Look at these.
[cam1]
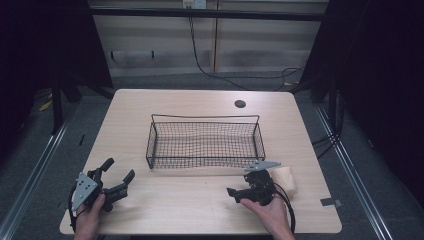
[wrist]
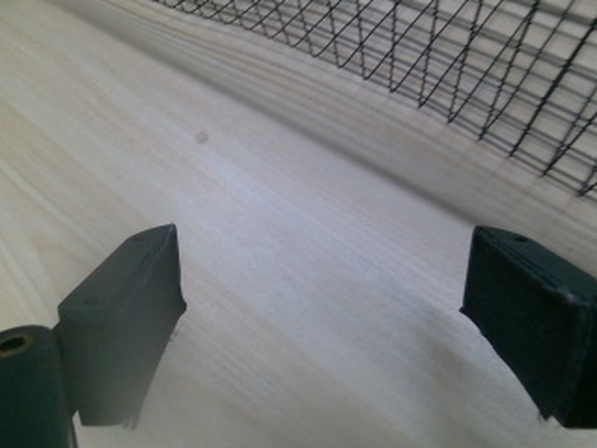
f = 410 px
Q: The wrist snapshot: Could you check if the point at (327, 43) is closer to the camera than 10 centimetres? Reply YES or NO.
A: NO
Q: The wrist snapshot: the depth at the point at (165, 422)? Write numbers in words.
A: thirteen centimetres
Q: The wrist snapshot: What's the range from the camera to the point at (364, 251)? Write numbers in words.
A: fifteen centimetres
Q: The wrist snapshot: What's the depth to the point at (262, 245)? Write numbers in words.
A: fifteen centimetres
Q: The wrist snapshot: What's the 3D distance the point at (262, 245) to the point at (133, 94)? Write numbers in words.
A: eleven centimetres
